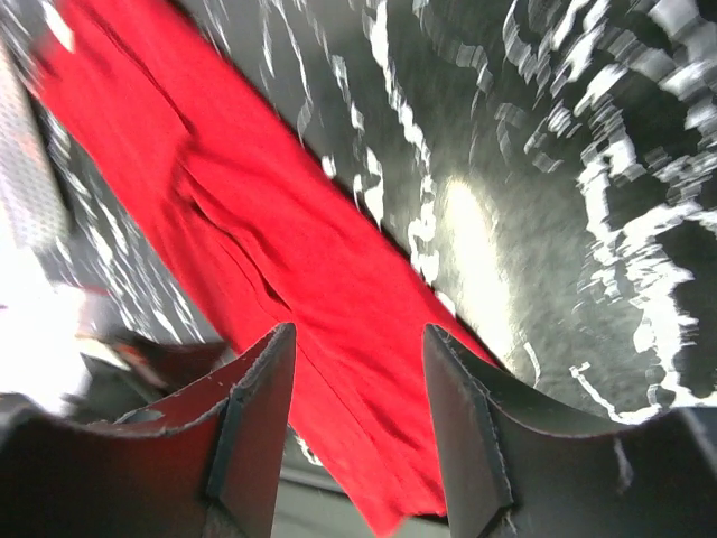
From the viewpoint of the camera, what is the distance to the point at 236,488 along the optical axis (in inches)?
3.19

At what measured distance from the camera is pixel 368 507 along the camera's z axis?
0.435 metres

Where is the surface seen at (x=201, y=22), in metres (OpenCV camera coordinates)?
(-0.135, -0.209, 0.362)

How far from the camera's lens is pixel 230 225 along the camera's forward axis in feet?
1.344

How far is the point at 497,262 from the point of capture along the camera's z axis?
288 millimetres

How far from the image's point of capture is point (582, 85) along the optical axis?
0.231m

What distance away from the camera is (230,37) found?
0.350 m

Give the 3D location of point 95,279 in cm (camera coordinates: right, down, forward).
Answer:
(-38.6, 0.8, 62.9)

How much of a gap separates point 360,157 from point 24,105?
509 mm

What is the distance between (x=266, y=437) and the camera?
0.340 ft

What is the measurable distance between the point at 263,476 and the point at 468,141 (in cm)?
23.3

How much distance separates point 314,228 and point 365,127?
0.092 metres

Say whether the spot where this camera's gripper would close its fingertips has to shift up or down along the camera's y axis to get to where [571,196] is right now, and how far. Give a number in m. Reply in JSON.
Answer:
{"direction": "up", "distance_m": 0.064}

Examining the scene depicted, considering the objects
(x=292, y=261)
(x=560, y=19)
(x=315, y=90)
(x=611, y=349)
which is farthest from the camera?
(x=292, y=261)

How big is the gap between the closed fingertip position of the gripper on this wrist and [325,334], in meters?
0.247

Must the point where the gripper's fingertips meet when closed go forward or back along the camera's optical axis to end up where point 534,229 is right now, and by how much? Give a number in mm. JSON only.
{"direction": "forward", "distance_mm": 119}

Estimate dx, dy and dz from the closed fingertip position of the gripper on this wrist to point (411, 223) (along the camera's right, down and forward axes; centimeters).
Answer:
(3.6, -5.5, 16.5)

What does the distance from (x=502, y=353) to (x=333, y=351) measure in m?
0.150

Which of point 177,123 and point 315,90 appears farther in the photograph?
point 177,123

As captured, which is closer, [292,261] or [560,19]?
[560,19]

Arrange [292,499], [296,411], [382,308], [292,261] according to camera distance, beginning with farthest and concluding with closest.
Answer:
[292,499], [296,411], [292,261], [382,308]

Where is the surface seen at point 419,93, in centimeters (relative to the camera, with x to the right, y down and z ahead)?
(3.6, -11.5, 28.0)

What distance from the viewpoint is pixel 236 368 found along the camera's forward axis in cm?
10.3

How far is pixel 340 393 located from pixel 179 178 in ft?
0.849

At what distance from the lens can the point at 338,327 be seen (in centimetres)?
38.2

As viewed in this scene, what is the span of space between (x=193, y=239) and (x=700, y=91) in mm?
420

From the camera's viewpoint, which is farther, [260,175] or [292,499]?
[292,499]
